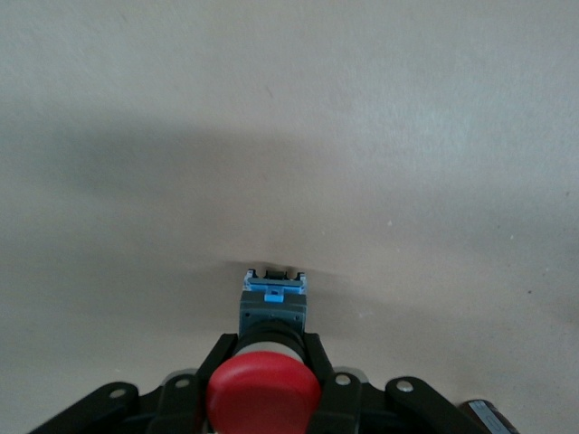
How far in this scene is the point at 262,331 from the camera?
13.9 centimetres

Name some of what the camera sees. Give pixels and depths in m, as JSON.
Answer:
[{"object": "red button", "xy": [263, 392], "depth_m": 0.110}]

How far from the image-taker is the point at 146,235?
0.185m

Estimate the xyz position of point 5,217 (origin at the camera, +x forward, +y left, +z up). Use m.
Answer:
(0.182, 0.150, 0.002)

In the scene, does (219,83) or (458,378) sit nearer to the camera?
(219,83)

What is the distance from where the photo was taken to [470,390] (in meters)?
0.212

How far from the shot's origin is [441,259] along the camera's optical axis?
190 mm

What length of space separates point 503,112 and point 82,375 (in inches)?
10.76

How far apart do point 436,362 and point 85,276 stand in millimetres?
207

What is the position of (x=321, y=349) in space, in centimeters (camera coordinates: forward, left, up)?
(14.4, -1.2, -5.3)

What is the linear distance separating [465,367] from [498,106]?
149 mm

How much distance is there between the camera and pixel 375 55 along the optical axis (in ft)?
0.537

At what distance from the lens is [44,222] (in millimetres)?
183

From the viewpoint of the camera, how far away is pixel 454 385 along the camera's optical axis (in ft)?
0.694

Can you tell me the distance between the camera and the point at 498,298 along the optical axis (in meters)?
0.197

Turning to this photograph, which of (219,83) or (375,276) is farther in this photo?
(375,276)

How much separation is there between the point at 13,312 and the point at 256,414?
16.9 cm

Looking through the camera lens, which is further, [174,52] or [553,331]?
[553,331]
